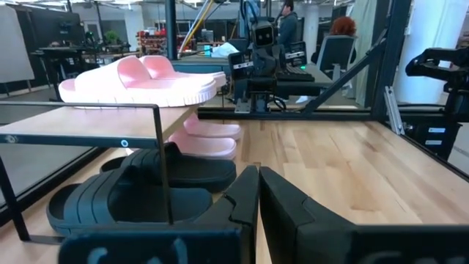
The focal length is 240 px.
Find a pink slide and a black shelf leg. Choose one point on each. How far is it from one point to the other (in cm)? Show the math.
Pink slide: at (119, 83), depth ~ 35.2 cm
Black shelf leg: at (5, 184), depth ~ 28.0 cm
Difference in the image plane ~ 16.9 cm
Depth difference = 35.2 - 28.0 = 7.2 cm
Total distance = sqrt(difference in the image plane**2 + depth difference**2) = sqrt(16.9**2 + 7.2**2) = 18.4 cm
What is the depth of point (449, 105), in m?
0.718
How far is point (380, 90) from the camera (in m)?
0.714
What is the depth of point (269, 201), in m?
0.081
